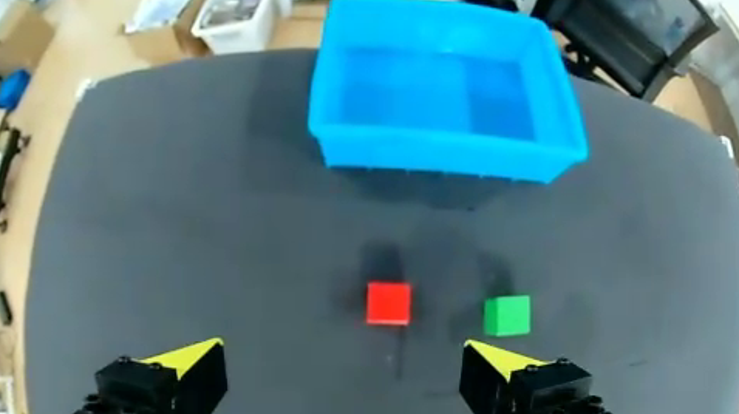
The physical width of the red cube near column 388, row 298 comes out to 3.2 cm.
Comparing the blue plastic box near column 450, row 87 and the red cube near column 388, row 298, the more distant object is the blue plastic box.
